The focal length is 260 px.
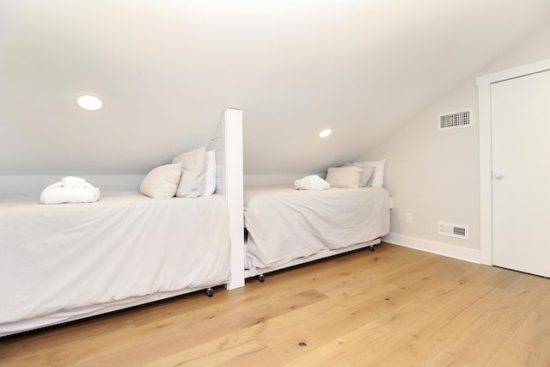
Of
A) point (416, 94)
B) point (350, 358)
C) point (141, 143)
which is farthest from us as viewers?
point (416, 94)

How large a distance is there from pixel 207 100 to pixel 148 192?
86 centimetres

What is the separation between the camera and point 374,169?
348 centimetres

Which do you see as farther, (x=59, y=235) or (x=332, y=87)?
(x=332, y=87)

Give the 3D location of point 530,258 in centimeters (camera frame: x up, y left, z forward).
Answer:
(-66, -226, 234)

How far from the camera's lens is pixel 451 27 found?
2.02 metres

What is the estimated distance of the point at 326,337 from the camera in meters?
1.48

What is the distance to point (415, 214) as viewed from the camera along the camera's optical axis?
126 inches

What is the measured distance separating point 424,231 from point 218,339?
2.66 meters

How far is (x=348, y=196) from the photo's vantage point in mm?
2867

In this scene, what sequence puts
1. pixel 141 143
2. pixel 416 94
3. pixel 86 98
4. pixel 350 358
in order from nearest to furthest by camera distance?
pixel 350 358
pixel 86 98
pixel 141 143
pixel 416 94

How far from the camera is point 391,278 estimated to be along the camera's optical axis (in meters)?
2.29

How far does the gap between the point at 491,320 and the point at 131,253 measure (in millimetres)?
2284

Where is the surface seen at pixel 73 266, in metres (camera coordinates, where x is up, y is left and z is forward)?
(-0.49, 1.18, 1.54)

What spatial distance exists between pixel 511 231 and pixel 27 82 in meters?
3.92

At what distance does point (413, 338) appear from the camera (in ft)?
4.78

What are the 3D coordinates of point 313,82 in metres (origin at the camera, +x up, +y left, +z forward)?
(0.84, -0.32, 2.20)

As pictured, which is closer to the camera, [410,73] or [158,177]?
[158,177]

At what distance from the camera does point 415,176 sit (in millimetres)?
3189

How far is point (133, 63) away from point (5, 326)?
1.62m

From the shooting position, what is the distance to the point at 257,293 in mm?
2045

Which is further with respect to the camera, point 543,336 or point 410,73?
point 410,73

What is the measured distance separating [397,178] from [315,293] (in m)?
2.05
